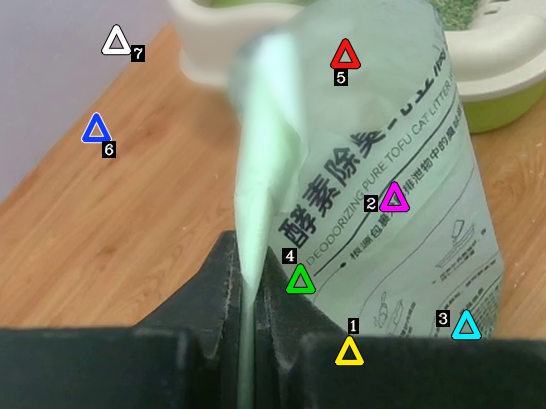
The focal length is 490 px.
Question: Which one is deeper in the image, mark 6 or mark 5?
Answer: Farther: mark 6

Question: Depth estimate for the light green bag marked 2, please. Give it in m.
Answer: 0.180 m.

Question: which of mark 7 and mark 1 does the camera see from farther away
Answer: Mark 7 is deeper.

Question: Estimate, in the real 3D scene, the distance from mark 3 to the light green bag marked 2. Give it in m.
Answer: 0.109 m or so.

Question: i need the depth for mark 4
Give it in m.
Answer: Close to 0.167 m.

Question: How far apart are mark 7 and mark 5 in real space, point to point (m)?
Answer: Straight line: 0.591 m.

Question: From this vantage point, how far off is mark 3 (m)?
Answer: About 0.253 m.

